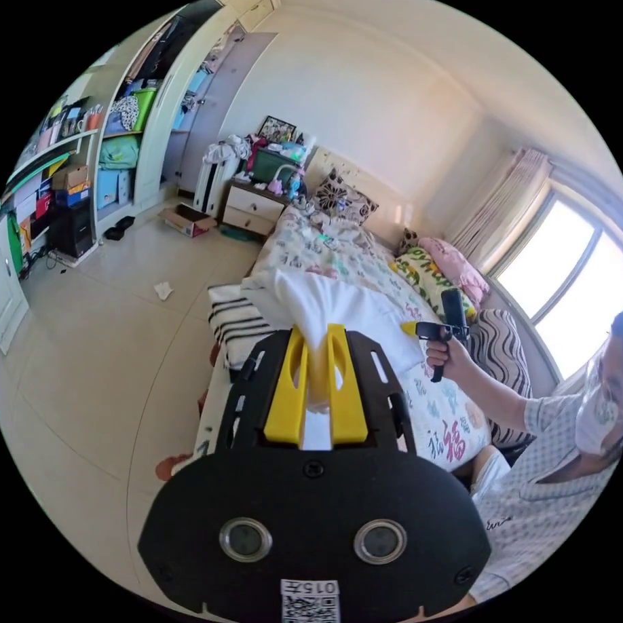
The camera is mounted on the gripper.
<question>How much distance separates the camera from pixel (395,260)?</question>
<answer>Close to 162 cm.</answer>
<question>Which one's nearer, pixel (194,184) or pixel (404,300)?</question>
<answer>Pretty sure it's pixel (404,300).</answer>
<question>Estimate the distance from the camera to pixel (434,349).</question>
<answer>35 cm.</answer>
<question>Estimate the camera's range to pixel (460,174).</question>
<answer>It's about 148 cm away.</answer>
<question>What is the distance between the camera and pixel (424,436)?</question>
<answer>I'd estimate 47 cm.</answer>
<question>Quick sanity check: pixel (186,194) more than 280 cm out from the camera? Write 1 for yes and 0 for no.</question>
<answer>0</answer>
